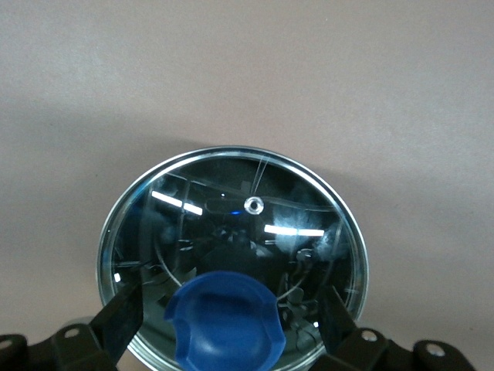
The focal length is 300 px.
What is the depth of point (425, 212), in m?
0.266
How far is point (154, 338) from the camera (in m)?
0.208
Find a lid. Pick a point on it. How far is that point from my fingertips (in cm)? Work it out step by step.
Where the fingertips would meet: pixel (230, 302), depth ≈ 16.4 cm
Lid: pixel (244, 210), depth ≈ 22.9 cm
Forward = object depth − fingertip depth = 22.9 − 16.4 = 6.5 cm
Right of the fingertips ≈ 0.6 cm
Down from the fingertips ≈ -4.6 cm
Distance = √(forward² + right² + down²) = √(6.5² + 0.6² + (-4.6)²) = 8.0 cm
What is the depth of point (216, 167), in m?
0.213
